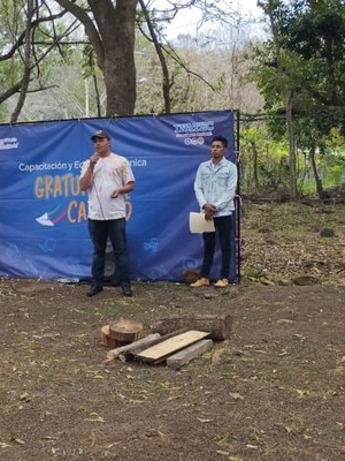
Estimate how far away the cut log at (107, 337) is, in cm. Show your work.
Edges: (101, 326), (122, 345)
True size ~ 22.1 cm
Size in pixels = sqrt((122 - 101)**2 + (345 - 326)**2) = 28 px
Focal length ~ 690 px
Distance from the camera = focal length * true size / size in pixels = 690 * 22.1 / 28 = 544.6 cm
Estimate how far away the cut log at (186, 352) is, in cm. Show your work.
Edges: (166, 366), (213, 341)
True size ~ 36.8 cm
Size in pixels = sqrt((213 - 166)**2 + (366 - 341)**2) = 53 px
Distance from the camera = focal length * true size / size in pixels = 690 * 36.8 / 53 = 479.1 cm
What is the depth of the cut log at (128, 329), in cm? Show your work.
Edges: (107, 330), (144, 330)
True size ~ 27.6 cm
Size in pixels = 144 - 107 = 37 px
Distance from the camera = focal length * true size / size in pixels = 690 * 27.6 / 37 = 514.7 cm
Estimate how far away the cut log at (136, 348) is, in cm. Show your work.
Edges: (106, 358), (161, 336)
True size ~ 43.0 cm
Size in pixels = sqrt((161 - 106)**2 + (358 - 336)**2) = 59 px
Distance from the camera = focal length * true size / size in pixels = 690 * 43.0 / 59 = 502.9 cm
